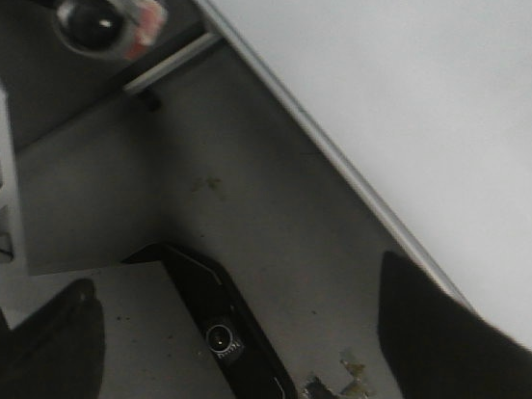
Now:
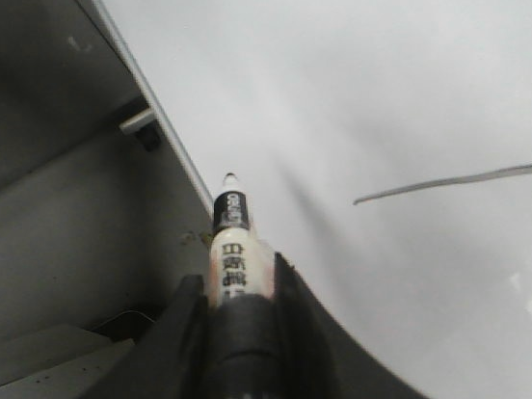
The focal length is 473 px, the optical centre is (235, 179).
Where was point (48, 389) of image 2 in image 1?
[101, 283]
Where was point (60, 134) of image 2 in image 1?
[68, 95]
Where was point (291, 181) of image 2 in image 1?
out of view
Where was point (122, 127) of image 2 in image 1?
[127, 89]
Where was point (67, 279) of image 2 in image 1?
[84, 232]
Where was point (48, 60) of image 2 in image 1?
hidden
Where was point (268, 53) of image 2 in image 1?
out of view
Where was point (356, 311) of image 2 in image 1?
[392, 84]
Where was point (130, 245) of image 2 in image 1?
[142, 196]
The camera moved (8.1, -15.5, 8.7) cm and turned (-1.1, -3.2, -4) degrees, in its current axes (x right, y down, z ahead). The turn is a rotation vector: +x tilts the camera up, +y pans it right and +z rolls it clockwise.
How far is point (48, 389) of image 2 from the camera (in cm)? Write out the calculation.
Match in image 1: (101, 283)
Lens distortion: small
With the camera's turn undone = (101, 283) rotated by (1.1, 3.2, 4) degrees = (123, 264)
Disparity in y = 264 − 389 = -125 px
Pixels from centre = 264 − 179 = 85 px
Depth = (focal length × move down − pixels from centre × move ahead) ÷ disparity = (473 × (-15.5) − 85 × 8.7) ÷ (-125) = (-7331.5 − 739.5) ÷ (-125) = -8071 ÷ (-125) = 64.6 cm
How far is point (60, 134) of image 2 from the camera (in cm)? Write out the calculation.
Match in image 1: (68, 95)
Lens distortion: small
With the camera's turn undone = (68, 95) rotated by (1.1, 3.2, 4) degrees = (103, 77)
Disparity in y = 77 − 134 = -57 px
Pixels from centre = 77 − 179 = -102 px
Depth = (focal length × move down − pixels from centre × move ahead) ÷ disparity = (473 × (-15.5) − (-102) × 8.7) ÷ (-57) = (-7331.5 − (-887.4)) ÷ (-57) = -6444.1 ÷ (-57) = 113.1 cm
